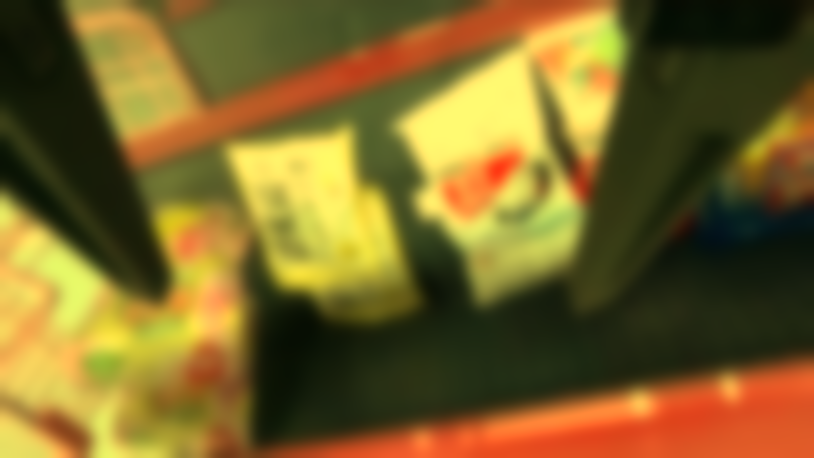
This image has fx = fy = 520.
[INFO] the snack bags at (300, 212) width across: 12.5 cm
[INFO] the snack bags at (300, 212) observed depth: 55.3 cm
